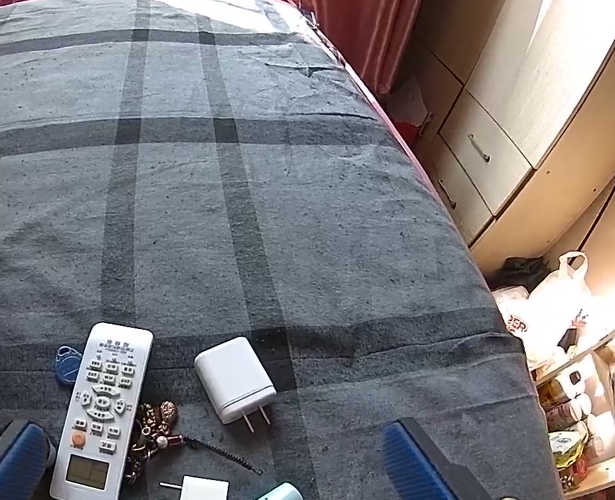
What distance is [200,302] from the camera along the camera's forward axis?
0.320 metres

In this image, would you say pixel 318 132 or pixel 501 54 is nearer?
pixel 318 132

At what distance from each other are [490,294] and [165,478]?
37.0cm

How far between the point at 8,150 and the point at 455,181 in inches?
46.39

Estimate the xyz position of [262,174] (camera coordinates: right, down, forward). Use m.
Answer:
(-0.047, -0.083, 0.445)

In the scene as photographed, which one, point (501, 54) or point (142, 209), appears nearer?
point (142, 209)

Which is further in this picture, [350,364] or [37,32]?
[37,32]

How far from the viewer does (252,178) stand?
43.6 cm

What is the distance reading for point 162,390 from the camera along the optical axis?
0.270m

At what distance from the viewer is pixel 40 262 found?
0.979ft

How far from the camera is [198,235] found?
1.195 ft

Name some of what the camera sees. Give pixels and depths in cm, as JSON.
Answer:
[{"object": "white remote", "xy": [103, 418], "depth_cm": 22.5}]

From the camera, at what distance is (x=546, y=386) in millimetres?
971

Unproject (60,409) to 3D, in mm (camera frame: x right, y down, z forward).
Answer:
(-170, 110, 232)

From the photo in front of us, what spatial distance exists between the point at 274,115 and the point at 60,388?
1.390 feet

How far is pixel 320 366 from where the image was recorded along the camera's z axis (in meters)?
0.316

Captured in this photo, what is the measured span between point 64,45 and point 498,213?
110.5 centimetres

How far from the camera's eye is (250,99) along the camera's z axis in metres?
0.545
